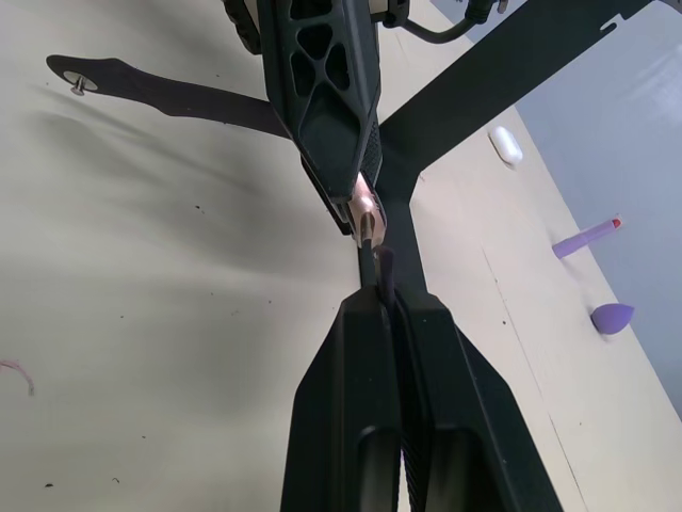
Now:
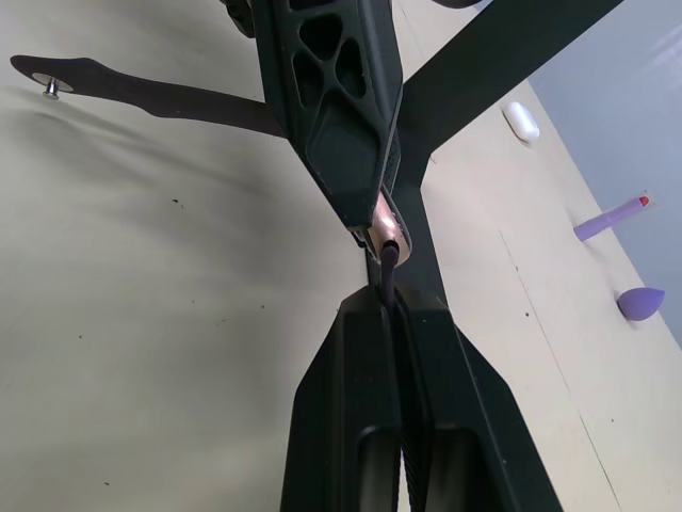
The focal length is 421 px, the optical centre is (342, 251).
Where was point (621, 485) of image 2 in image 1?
[589, 489]
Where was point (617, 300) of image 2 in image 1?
[591, 314]
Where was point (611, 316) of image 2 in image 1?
[585, 330]
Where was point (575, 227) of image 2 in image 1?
[554, 245]
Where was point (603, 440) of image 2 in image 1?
[574, 445]
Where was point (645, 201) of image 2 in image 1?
[617, 223]
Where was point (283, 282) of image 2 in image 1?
[281, 280]
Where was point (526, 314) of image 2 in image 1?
[504, 322]
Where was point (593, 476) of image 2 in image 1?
[563, 478]
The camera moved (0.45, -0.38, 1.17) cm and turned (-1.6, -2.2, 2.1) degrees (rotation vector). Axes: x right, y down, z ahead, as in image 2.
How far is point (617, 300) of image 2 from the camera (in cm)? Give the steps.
Same point in image 1: (591, 314)
Lens distortion: small
Without the rotation = (591, 314) rotated by (1.6, 2.2, -2.1) degrees = (614, 294)
Shift in y = 294 - 300 = -6 px, too small to triangulate
Depth by eye ≈ 44.6 cm
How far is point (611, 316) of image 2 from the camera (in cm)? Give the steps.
Same point in image 1: (585, 330)
Lens distortion: small
Without the rotation = (585, 330) rotated by (1.6, 2.2, -2.1) degrees = (608, 310)
Shift in y = 310 - 316 = -6 px, too small to triangulate
Depth by eye ≈ 40.8 cm
